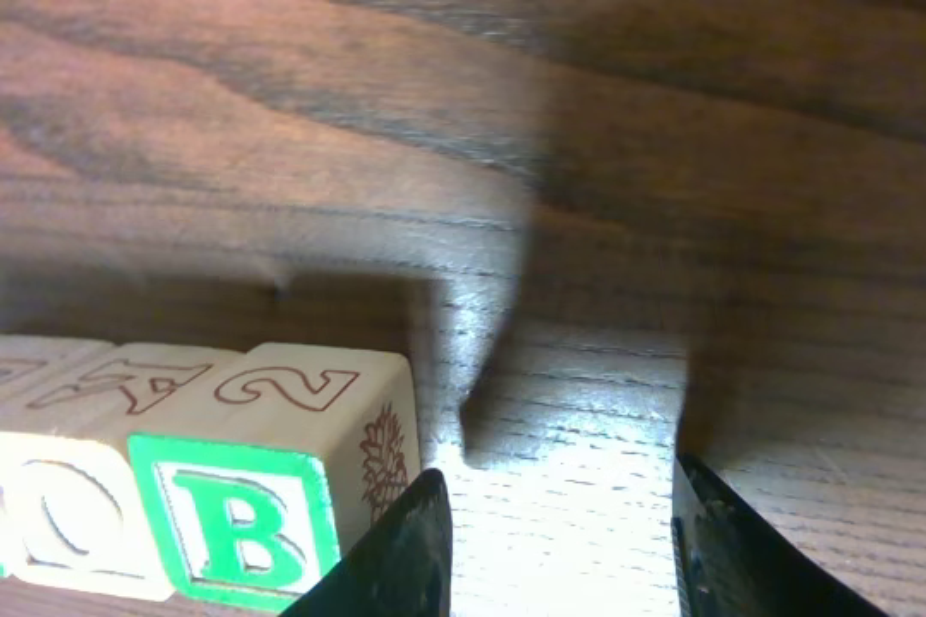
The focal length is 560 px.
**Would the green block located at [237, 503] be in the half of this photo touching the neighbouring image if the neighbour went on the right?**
no

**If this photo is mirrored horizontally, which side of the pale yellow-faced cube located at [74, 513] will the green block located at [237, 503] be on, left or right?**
left

